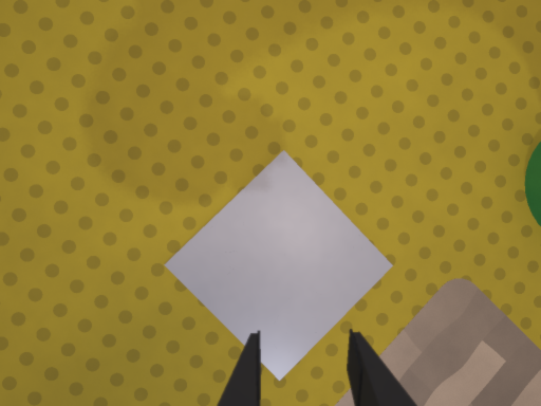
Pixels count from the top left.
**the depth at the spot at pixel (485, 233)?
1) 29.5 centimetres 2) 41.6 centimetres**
1

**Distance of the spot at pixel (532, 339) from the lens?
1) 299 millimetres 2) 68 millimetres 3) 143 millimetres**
1

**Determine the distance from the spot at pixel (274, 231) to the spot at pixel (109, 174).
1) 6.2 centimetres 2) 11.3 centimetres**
2

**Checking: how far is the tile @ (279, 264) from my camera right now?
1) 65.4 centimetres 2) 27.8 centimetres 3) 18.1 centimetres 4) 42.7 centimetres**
2

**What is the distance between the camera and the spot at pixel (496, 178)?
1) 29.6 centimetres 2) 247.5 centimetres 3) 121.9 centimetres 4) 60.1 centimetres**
1

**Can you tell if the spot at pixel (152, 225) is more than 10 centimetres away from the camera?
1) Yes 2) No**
1

